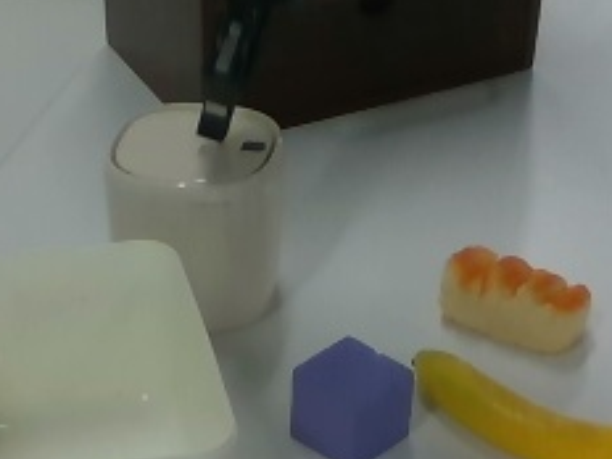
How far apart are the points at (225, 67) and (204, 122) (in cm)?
8.7
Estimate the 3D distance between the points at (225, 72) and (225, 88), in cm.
2.1
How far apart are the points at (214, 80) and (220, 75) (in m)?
0.011
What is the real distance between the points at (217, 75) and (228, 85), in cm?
1.3
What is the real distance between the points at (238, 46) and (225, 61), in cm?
1.8
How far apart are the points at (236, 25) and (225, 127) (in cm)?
10.2
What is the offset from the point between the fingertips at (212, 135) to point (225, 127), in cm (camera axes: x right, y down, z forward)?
0.9, -0.4, -1.5
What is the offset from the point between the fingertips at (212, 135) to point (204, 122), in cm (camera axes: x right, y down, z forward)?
-0.7, -0.7, -2.1
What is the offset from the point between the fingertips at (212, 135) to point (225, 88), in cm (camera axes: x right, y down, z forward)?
0.3, -2.1, -8.4
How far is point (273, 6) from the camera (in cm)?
109.3
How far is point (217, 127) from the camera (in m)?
1.181
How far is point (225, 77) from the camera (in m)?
1.105
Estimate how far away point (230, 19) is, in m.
1.102
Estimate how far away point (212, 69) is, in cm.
110.2
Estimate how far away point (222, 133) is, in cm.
119.1
